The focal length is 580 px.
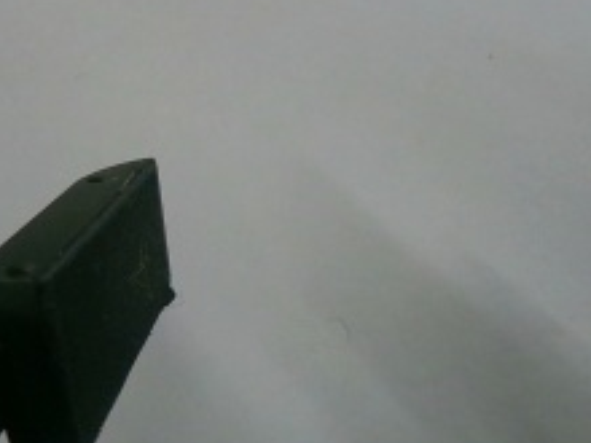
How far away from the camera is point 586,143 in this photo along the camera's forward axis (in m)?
0.142

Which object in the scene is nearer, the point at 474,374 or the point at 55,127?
the point at 474,374

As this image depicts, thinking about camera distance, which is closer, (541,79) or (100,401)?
(100,401)

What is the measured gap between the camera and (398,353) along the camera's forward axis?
0.130m

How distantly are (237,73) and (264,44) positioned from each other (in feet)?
0.044

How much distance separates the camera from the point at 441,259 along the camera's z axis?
0.450 ft

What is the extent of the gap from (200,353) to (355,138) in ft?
0.227

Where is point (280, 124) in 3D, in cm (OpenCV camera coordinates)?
(-0.4, -2.8, 16.7)

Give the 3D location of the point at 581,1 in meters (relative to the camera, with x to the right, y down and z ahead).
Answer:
(0.084, -0.065, 0.163)

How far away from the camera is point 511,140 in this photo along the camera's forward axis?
0.484ft

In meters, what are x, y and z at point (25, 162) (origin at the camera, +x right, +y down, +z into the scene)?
(-0.081, -0.018, 0.182)

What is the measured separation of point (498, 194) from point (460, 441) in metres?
0.059

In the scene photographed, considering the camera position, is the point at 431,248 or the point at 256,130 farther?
the point at 256,130

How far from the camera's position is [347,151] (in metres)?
0.158

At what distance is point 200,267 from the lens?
5.98 inches

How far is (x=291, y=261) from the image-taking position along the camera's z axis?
0.146 meters

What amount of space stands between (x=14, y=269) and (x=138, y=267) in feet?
0.079

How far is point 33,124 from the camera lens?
189mm

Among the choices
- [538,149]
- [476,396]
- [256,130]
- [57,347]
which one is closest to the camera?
[57,347]

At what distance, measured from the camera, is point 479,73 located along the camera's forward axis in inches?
6.28

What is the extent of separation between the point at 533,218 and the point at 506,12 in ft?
0.228

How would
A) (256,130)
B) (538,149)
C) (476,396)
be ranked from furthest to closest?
(256,130)
(538,149)
(476,396)

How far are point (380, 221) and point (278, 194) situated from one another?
0.029m
